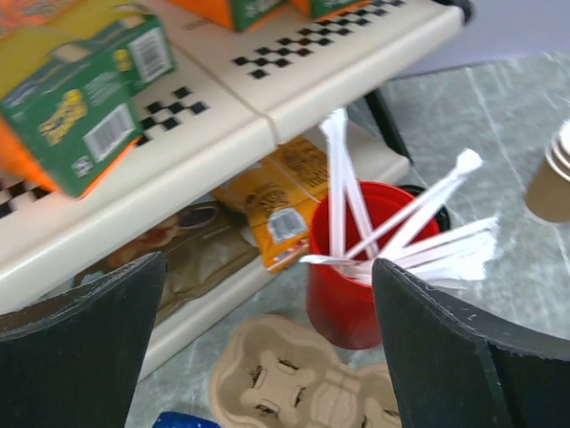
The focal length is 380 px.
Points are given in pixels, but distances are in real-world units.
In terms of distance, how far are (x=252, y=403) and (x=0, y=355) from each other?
0.325 meters

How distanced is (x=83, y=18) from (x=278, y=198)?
0.816ft

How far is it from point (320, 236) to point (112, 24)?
0.769 ft

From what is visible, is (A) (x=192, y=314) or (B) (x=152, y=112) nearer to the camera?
(B) (x=152, y=112)

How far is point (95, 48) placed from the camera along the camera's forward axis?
22.3 centimetres

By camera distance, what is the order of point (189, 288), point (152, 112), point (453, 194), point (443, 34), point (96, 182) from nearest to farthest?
point (96, 182) < point (152, 112) < point (443, 34) < point (189, 288) < point (453, 194)

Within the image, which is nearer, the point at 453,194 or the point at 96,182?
the point at 96,182

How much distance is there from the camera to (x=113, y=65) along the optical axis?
0.756 feet

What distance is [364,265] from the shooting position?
343 millimetres

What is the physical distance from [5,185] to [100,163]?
6.6 cm

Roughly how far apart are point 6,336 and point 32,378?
0.41 inches

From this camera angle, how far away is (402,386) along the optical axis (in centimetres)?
11.0

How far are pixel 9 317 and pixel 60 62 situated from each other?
0.181m

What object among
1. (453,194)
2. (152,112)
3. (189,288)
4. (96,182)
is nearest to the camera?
(96,182)

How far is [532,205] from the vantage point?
1.595 ft

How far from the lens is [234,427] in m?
0.304

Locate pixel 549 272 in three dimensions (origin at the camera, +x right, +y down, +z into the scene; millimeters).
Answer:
(317, 70, 445)

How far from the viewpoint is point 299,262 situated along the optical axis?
46.2 centimetres

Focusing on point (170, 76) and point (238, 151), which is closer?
point (238, 151)

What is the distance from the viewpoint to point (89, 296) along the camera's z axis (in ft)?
0.320

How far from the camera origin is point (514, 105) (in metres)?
0.619

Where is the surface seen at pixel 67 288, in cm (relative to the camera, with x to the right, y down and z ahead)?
(-22.1, 7.6, 37.4)

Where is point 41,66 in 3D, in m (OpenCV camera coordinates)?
(-0.137, -0.083, 0.209)
